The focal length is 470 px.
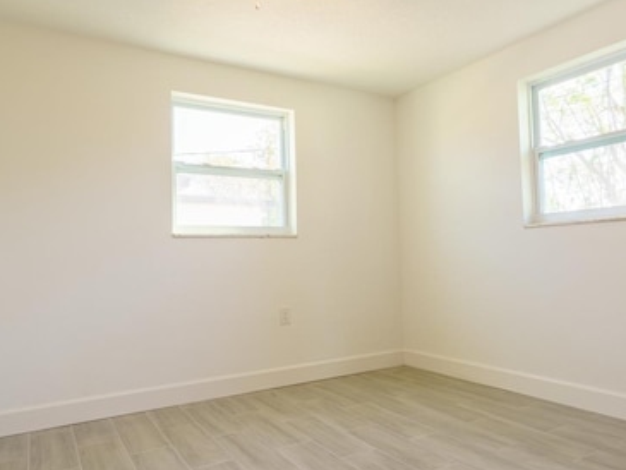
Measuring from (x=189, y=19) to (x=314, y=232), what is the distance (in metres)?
1.66

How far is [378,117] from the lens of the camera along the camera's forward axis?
13.2 feet

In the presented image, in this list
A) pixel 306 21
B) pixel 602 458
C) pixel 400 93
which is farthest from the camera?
pixel 400 93

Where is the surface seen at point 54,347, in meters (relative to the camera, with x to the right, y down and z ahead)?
(-1.44, 0.62, 2.67)

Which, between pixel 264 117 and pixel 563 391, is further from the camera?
pixel 264 117

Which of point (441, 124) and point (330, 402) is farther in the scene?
point (441, 124)

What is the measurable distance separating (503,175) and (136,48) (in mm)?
2500

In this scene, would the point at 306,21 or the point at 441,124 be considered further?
the point at 441,124

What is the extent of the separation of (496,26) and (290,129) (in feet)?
5.07

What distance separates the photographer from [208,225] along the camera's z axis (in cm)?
326

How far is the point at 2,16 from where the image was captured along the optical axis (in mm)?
2599

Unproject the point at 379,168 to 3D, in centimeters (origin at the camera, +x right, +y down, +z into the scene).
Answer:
(57, -56, 399)

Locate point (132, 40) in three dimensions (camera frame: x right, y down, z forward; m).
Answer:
(-1.09, -1.18, 2.91)

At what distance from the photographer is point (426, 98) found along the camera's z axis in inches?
149

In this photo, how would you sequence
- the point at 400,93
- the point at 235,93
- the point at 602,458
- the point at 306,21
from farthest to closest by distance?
the point at 400,93, the point at 235,93, the point at 306,21, the point at 602,458

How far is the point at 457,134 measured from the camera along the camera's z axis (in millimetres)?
3493

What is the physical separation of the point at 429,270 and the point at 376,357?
82 cm

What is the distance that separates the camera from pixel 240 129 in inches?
136

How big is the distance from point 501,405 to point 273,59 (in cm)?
263

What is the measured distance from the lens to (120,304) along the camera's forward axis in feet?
9.41

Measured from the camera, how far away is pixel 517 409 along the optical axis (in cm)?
268

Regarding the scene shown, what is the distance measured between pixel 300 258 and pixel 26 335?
177 cm

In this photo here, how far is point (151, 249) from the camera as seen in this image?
118 inches
